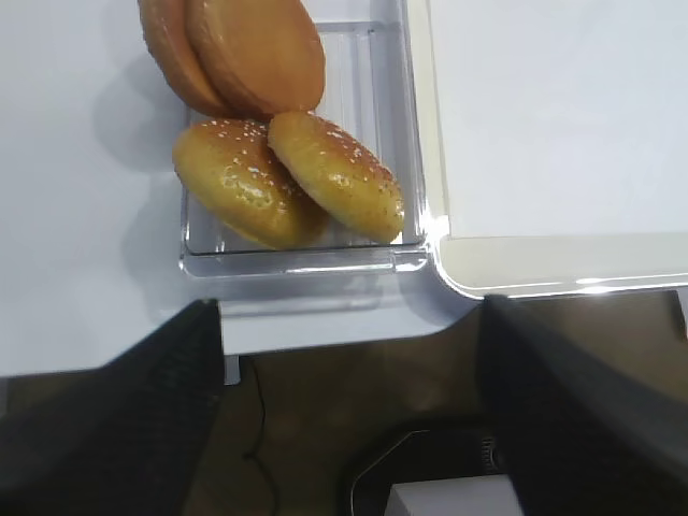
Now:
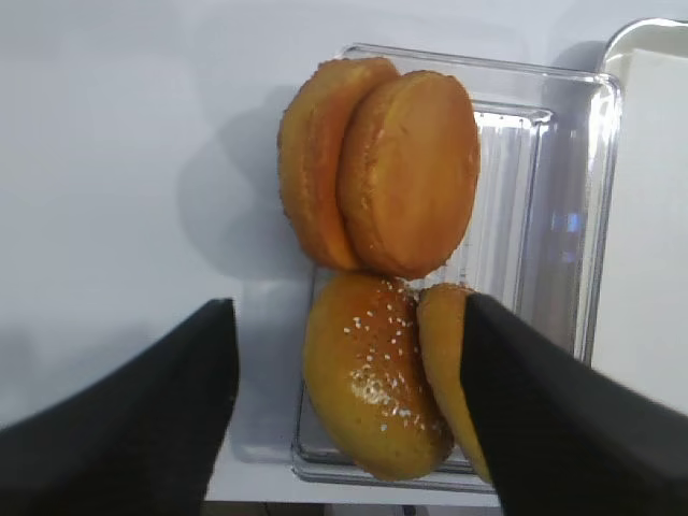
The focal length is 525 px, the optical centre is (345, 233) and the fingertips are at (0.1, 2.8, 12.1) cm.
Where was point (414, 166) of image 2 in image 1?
[248, 15]
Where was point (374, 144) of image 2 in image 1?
out of view
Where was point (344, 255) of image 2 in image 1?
[204, 87]
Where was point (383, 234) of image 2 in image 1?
[225, 56]
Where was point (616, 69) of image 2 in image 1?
out of view
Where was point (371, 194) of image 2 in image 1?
[207, 19]
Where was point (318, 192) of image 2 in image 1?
[167, 22]
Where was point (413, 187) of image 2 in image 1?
[250, 32]
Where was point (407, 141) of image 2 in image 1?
out of view
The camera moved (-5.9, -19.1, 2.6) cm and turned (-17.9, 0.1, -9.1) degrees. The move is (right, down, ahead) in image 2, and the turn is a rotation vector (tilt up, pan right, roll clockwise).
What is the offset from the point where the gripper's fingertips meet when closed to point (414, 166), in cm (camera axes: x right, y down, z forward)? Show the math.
In image 1: (248, 15)
Lens distortion: small
Without the rotation = (248, 15) rotated by (17.9, -0.1, 9.1) degrees = (284, -231)
Shift in y = -231 - 166 = -397 px
Pixels from centre = -231 - 233 = -464 px
Depth = (focal length * move down - pixels from centre * move ahead) / shift = (525 * (-19.1) - (-464) * 2.6) / (-397) = (-10027.5 - (-1206.4)) / (-397) = -8821.1 / (-397) = 22.2 cm
Right of the camera = (x - centre x) * depth / focal length = (414 - 345) * 22.2 / 525 = 2.9 cm
Down from the camera = (y - centre y) * depth / focal length = (166 - 233) * 22.2 / 525 = -2.8 cm
Offset = (right, down, depth) - fingertips = (2.9, -2.8, 22.2) - (0.1, 2.8, 12.1) = (2.8, -5.6, 10.1) cm
Between the fingers? no
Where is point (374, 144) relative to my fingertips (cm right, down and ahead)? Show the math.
In image 1: out of view, so can't triangulate
Depth: about 20.8 cm
Right of the camera = (x - centre x) * depth / focal length = (374 - 345) * 20.8 / 525 = 1.1 cm
Down from the camera = (y - centre y) * depth / focal length = (144 - 233) * 20.8 / 525 = -3.5 cm
Offset = (right, down, depth) - fingertips = (1.1, -3.5, 20.8) - (0.1, 2.8, 12.1) = (1.0, -6.3, 8.7) cm
Between the fingers? no
